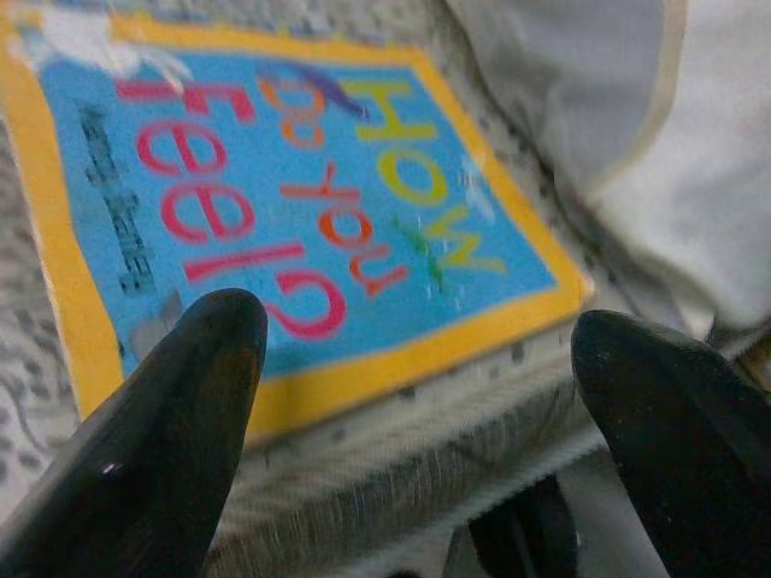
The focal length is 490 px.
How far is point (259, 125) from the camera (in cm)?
18.5
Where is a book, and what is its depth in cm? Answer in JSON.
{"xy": [317, 175], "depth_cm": 18.2}
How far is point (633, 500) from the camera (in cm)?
8.1
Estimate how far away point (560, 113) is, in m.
0.21
